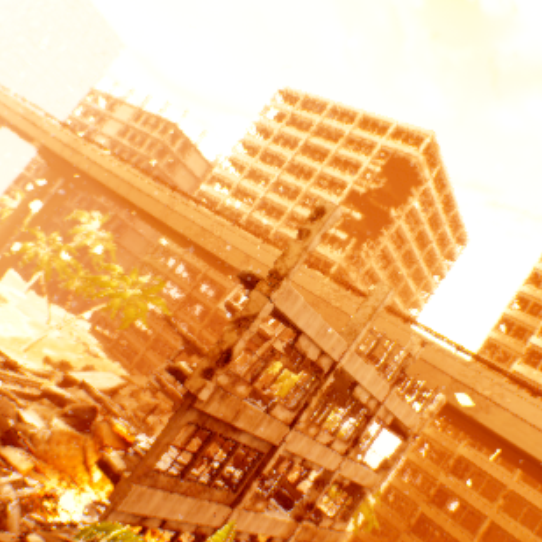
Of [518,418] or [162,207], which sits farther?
[162,207]

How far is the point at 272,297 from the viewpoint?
554 inches

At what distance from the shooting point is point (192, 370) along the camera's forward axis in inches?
581

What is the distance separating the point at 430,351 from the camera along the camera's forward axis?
1418 inches

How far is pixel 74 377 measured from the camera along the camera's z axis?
133ft

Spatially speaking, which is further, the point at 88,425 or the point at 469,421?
the point at 469,421

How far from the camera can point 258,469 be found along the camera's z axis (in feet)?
57.3

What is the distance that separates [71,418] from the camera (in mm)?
31946

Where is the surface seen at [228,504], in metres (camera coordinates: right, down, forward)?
(-1.27, 7.21, 17.22)

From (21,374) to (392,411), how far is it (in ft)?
90.6

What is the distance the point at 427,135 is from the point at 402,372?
47162mm

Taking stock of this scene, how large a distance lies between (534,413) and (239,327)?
24655 mm

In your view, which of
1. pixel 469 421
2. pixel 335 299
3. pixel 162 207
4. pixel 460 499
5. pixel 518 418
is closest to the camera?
pixel 518 418

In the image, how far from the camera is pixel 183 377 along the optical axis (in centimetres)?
1437

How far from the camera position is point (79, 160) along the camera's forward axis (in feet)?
209

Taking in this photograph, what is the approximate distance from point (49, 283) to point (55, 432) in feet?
180

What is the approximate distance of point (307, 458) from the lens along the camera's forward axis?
1940 centimetres

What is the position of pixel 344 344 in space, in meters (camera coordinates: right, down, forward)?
(2.38, 2.37, 17.81)

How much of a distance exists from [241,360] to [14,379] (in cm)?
2745

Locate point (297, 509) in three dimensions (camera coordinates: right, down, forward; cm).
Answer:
(105, 919, 2137)

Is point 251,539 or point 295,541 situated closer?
point 295,541

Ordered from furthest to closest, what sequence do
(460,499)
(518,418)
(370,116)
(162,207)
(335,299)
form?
(370,116) > (162,207) > (460,499) > (335,299) > (518,418)

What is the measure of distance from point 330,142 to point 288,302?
189ft
